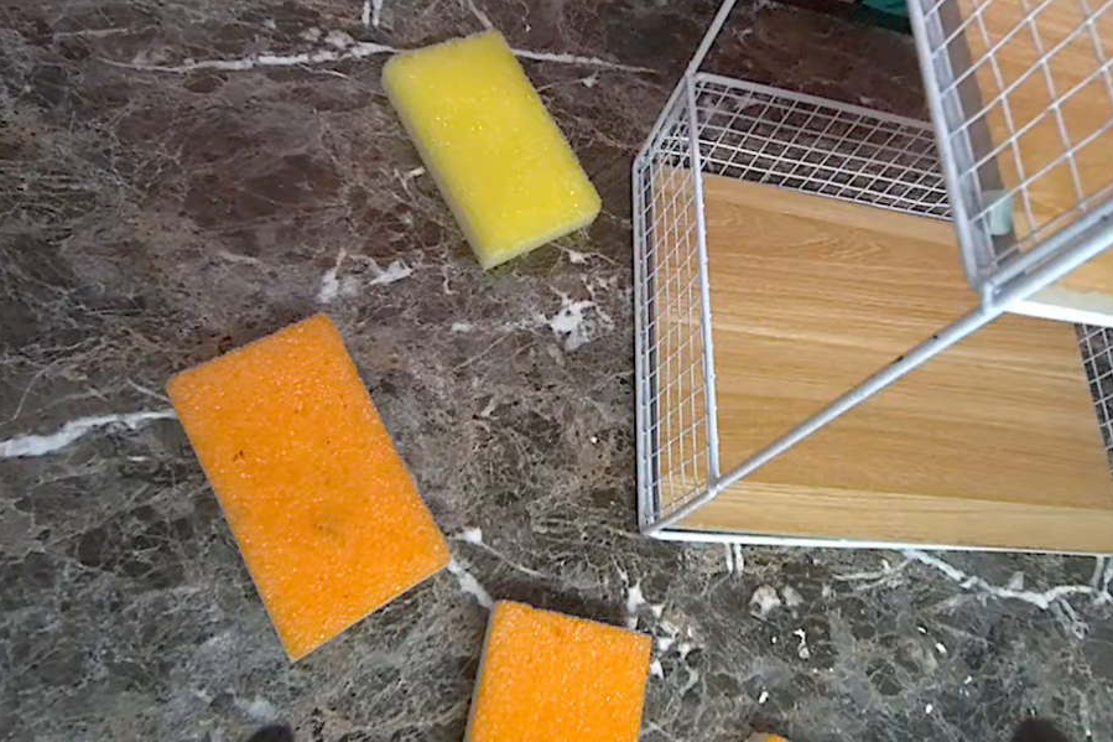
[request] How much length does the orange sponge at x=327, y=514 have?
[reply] roughly 4.5 inches
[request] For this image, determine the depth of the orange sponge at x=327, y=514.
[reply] roughly 13.2 inches
